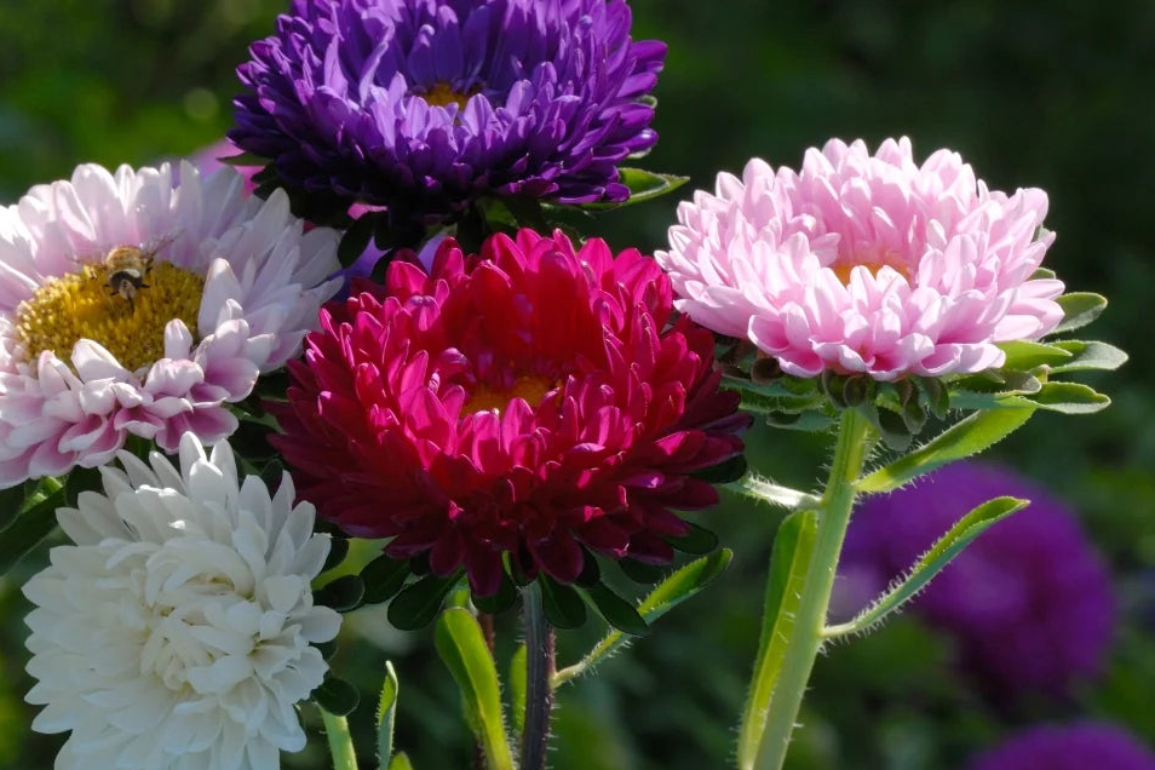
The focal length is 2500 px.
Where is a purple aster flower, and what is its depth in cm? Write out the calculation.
Pixel: (994, 581)
Opposite edges: (860, 506), (1107, 645)
Apparent size = √((1107 - 860)² + (645 - 506)²) = 283 px
Actual size ≈ 8.2 cm
Depth = focal length · actual size / apparent size = 2500 · 8.2 / 283 = 72.4 cm
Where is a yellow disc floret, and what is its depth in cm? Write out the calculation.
Pixel: (110, 308)
Opposite edges: (15, 327), (205, 285)
Apparent size = √((205 - 15)² + (327 - 285)²) = 195 px
Actual size ≈ 3.2 cm
Depth = focal length · actual size / apparent size = 2500 · 3.2 / 195 = 41.0 cm
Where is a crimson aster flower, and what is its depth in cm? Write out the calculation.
Pixel: (510, 408)
Opposite edges: (279, 417), (736, 404)
Apparent size = √((736 - 279)² + (417 - 404)²) = 457 px
Actual size ≈ 6.7 cm
Depth = focal length · actual size / apparent size = 2500 · 6.7 / 457 = 36.7 cm
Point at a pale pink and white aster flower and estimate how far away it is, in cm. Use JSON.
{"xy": [96, 326], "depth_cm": 41.4}
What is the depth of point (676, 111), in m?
0.99
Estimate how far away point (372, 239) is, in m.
0.41
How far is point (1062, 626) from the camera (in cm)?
71.7
